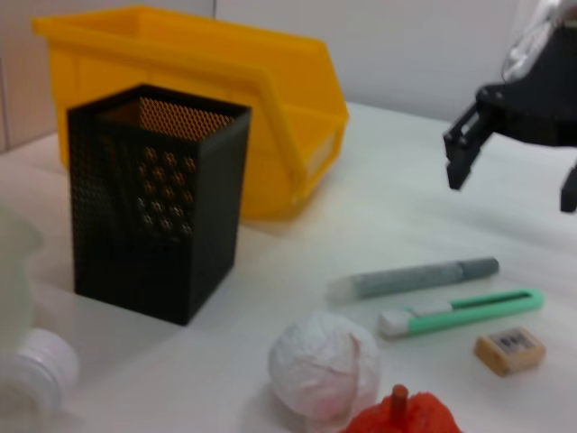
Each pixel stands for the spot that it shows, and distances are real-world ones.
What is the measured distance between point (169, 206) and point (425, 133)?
475mm

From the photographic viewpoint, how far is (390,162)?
57.1cm

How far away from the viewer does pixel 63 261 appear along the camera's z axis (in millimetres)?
343

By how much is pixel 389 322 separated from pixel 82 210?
178 mm

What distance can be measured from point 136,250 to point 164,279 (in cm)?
2.1

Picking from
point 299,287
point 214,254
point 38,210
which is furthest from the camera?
point 38,210

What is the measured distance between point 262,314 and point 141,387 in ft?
0.28

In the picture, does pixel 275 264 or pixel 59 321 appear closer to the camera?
pixel 59 321

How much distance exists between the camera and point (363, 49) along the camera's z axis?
0.75 meters

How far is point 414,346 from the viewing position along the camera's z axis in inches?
12.29

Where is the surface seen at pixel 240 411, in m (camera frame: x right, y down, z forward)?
(-0.019, 0.089, 0.254)

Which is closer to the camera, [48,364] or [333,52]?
[48,364]

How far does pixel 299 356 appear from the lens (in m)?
0.24

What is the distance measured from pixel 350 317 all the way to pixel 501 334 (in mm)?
84

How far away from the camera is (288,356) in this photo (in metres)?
0.24

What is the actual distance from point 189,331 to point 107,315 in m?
0.05

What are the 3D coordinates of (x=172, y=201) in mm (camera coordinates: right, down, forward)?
(-54, -8, 269)

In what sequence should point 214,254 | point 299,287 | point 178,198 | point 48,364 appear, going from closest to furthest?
point 48,364, point 178,198, point 214,254, point 299,287

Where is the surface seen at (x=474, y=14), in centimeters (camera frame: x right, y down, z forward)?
(24.1, -25.6, 69.6)

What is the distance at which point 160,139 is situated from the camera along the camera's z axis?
10.05 inches

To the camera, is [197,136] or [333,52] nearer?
[197,136]

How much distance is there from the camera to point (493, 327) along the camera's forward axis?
338 millimetres

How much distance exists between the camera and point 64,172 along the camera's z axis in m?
0.45
